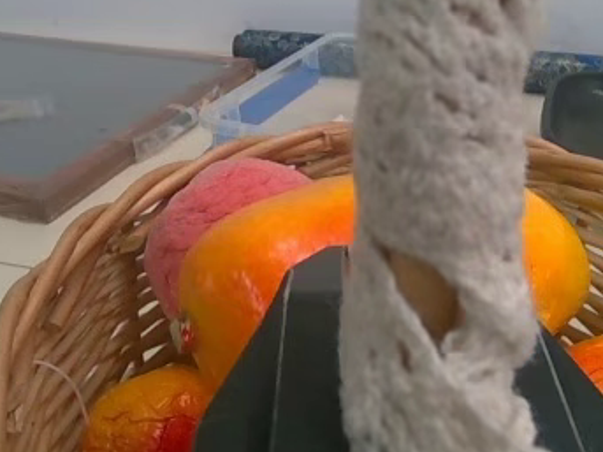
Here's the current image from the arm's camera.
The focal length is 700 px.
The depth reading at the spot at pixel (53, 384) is 16.9 centimetres.
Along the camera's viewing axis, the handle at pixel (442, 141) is 5.5 centimetres out.
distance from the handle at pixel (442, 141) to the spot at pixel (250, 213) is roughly 10.2 centimetres
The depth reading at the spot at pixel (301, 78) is 59.9 centimetres.
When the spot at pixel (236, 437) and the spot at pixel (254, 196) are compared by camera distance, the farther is the spot at pixel (254, 196).
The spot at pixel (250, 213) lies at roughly 15.4 centimetres from the camera.
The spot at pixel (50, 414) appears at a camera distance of 16.3 centimetres.
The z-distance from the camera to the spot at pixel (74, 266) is 18.3 centimetres.
